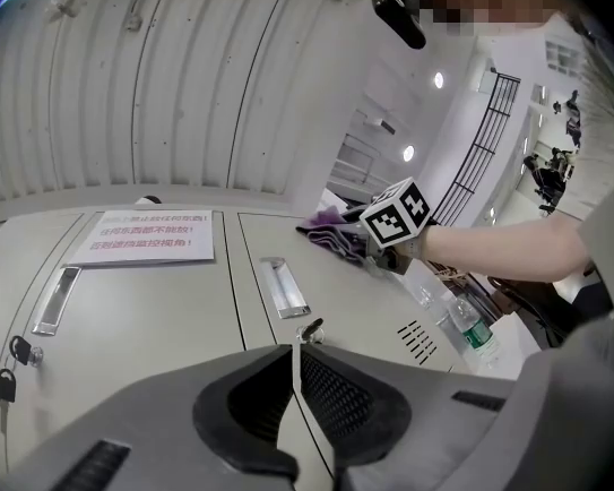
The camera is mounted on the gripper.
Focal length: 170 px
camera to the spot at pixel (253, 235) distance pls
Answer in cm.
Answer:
About 29.7 cm
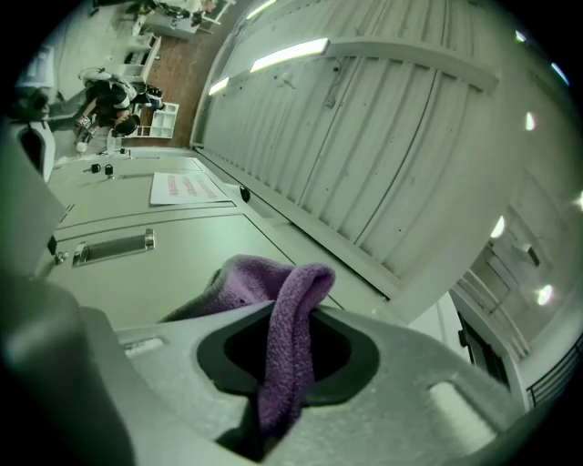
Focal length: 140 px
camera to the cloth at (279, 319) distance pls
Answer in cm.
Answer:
About 7.7 cm
